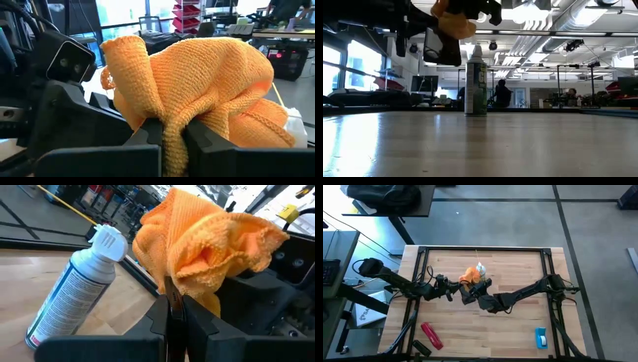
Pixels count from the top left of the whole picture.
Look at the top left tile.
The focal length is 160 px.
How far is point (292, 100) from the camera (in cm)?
206.6
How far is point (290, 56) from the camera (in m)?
2.593
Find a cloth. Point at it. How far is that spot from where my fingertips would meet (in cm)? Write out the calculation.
Where the fingertips would meet: pixel (173, 115), depth ≈ 10.9 cm
Cloth: pixel (173, 129), depth ≈ 7.9 cm
Ahead = object depth - fingertip depth = 7.9 - 10.9 = -3.0 cm
Right of the fingertips ≈ -0.3 cm
Down from the fingertips ≈ 0.1 cm
Total distance = √(ahead² + right² + down²) = √((-3.0)² + (-0.3)² + 0.1²) = 3.0 cm
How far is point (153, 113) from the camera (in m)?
0.083
